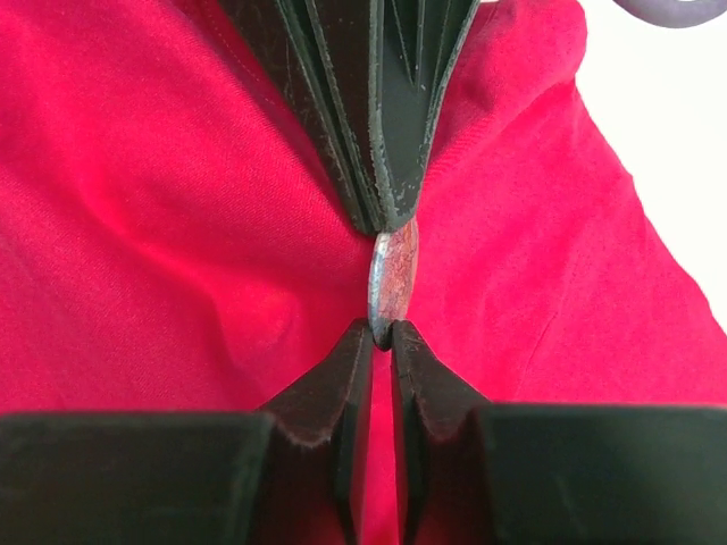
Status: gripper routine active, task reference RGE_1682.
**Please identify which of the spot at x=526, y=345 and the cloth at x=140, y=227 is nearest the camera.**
The cloth at x=140, y=227.

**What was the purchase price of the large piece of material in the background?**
Cannot be determined from the photo.

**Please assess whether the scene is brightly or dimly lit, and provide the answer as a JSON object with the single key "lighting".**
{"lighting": "bright"}

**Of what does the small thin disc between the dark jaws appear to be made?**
Apparently metal.

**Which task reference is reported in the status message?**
The reported task reference is RGE_1682.

